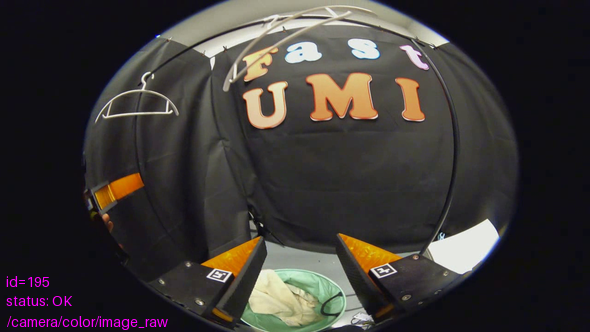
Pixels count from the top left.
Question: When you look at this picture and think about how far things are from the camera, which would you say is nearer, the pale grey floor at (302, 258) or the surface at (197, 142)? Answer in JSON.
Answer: {"answer": "surface at (197, 142)"}

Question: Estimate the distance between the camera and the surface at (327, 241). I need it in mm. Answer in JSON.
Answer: {"answer_mm": 1071}

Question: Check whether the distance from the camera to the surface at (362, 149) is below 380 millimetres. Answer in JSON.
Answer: {"answer": false}

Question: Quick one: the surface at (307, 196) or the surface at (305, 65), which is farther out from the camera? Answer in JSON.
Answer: {"answer": "surface at (307, 196)"}

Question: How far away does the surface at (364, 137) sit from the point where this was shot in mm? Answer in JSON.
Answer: {"answer_mm": 755}

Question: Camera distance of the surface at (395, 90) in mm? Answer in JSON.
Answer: {"answer_mm": 596}

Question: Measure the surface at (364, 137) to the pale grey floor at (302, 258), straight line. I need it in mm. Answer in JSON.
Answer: {"answer_mm": 1156}

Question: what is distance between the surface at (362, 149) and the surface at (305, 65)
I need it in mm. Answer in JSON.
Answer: {"answer_mm": 683}

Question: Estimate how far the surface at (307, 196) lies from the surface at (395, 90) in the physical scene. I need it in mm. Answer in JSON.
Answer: {"answer_mm": 988}

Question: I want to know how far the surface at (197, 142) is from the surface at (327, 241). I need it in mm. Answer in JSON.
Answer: {"answer_mm": 1329}

